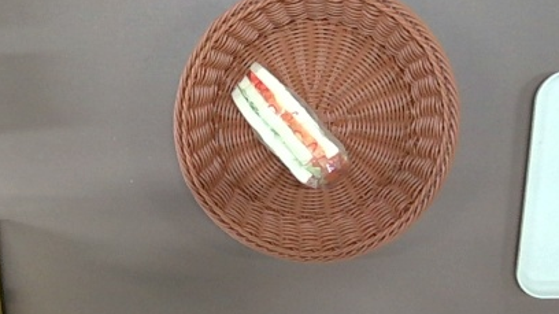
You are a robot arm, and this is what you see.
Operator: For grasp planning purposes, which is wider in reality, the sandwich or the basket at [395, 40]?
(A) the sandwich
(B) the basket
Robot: B
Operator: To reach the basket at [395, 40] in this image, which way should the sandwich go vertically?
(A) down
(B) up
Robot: B
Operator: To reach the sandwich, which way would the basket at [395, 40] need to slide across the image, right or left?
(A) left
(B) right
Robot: A
